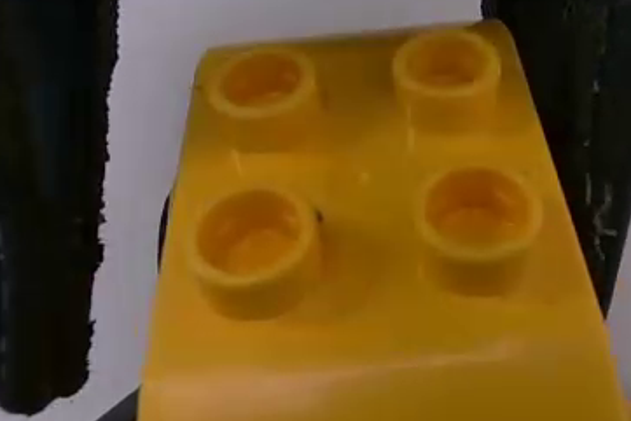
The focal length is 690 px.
Q1. sideways + vertical offset from gripper axis to the yellow block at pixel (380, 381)
Answer in cm.
A1. Left by 0.4 centimetres, up by 3.4 centimetres.

